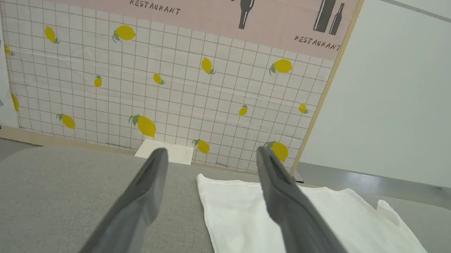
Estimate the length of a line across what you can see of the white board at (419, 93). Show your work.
True size ≈ 79.5 cm
Edge pixels: (392, 177), (444, 21)
Size in the image = √((444 - 392)² + (177 - 21)²) = 164 px
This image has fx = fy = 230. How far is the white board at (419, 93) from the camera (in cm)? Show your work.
Depth = focal length × true size / size in the image = 230 × 79.5 / 164 = 111.5 cm
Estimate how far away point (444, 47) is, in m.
0.955
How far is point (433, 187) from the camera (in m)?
1.369
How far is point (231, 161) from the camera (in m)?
1.063
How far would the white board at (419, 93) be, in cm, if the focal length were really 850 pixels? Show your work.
Depth = focal length × true size / size in the image = 850 × 79.5 / 164 = 412.0 cm
